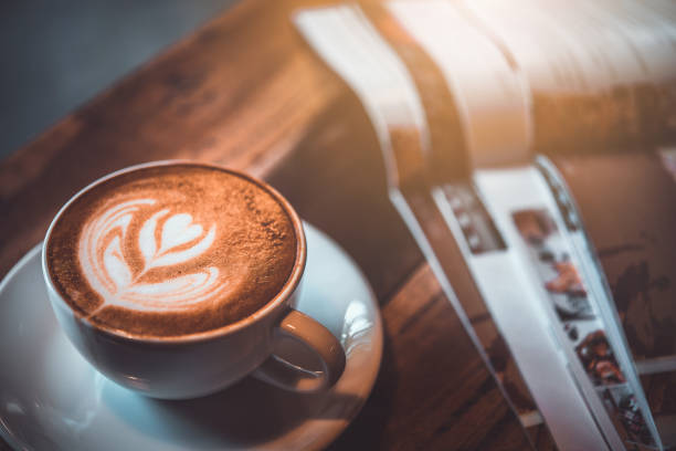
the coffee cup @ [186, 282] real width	9 centimetres
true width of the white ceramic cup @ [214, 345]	10 centimetres
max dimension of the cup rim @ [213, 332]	10 centimetres
